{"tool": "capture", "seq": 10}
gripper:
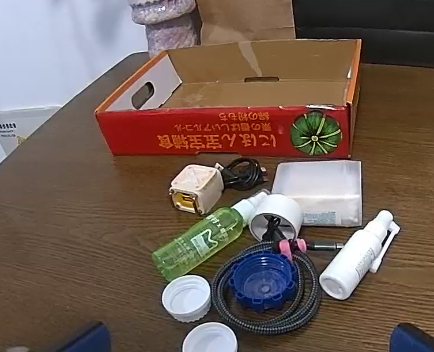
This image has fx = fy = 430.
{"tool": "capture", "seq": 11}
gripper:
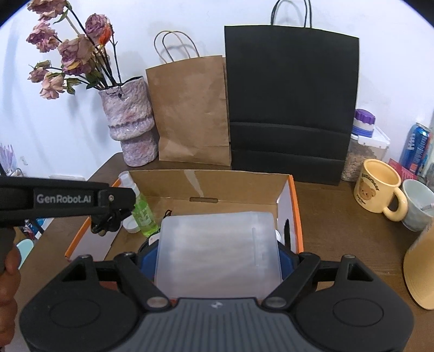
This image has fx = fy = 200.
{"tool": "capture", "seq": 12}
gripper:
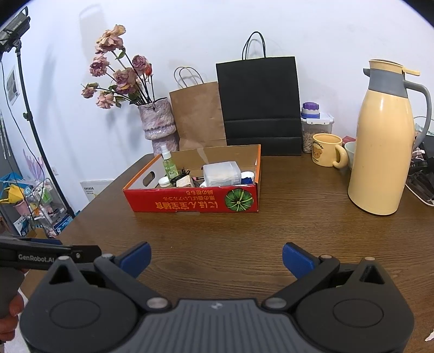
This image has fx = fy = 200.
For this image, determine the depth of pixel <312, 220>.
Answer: I'd estimate 14.6 inches.
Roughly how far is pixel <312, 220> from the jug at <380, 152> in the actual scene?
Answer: Estimated: 7.7 inches.
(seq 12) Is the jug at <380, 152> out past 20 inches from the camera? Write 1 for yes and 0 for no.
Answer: 0
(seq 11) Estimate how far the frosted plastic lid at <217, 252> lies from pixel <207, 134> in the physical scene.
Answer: approx 15.4 inches
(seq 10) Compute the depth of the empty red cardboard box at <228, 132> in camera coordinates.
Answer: 19.8 inches.
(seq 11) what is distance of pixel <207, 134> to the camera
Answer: I'd say 18.2 inches.
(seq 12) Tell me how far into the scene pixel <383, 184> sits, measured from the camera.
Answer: Roughly 11.8 inches.
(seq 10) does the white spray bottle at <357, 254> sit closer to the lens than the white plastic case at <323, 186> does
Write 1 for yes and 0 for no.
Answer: 1
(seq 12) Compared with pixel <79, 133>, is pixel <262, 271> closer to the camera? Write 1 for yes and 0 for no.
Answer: 1
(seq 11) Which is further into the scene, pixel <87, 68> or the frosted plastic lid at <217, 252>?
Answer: Pixel <87, 68> is deeper.
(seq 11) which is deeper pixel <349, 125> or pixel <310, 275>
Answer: Pixel <349, 125> is deeper.
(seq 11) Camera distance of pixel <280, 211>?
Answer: Somewhere near 13.4 inches.
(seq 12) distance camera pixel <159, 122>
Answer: That's 27.9 inches.
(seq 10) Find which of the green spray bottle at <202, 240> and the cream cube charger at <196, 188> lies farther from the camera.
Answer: Probably the cream cube charger.
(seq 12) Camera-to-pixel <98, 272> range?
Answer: I'd estimate 2.9 inches.
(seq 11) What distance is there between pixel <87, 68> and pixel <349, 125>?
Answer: Looks like 22.0 inches.
